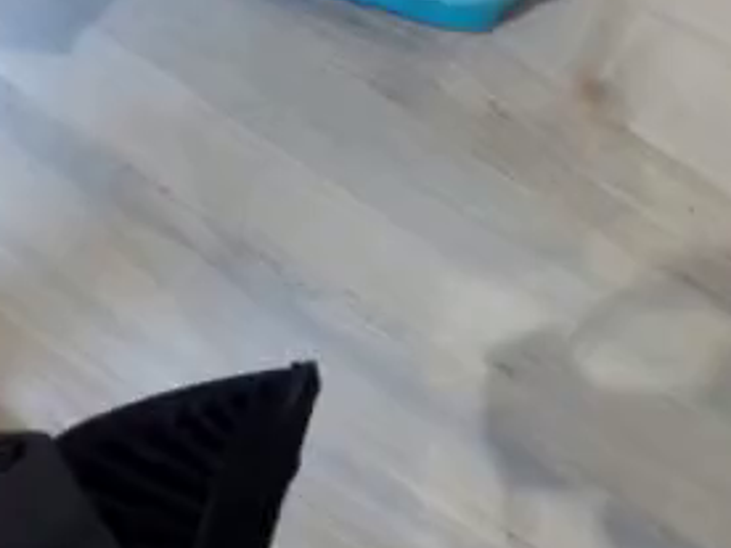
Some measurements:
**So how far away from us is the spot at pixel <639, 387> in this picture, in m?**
Roughly 0.414 m.

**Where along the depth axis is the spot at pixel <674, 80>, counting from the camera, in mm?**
Maybe 408 mm.

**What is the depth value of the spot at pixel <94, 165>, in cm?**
Looks like 48.9 cm.

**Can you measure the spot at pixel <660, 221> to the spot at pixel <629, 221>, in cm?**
Estimated: 1.4 cm.

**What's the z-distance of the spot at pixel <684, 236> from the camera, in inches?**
Maybe 16.0 in.

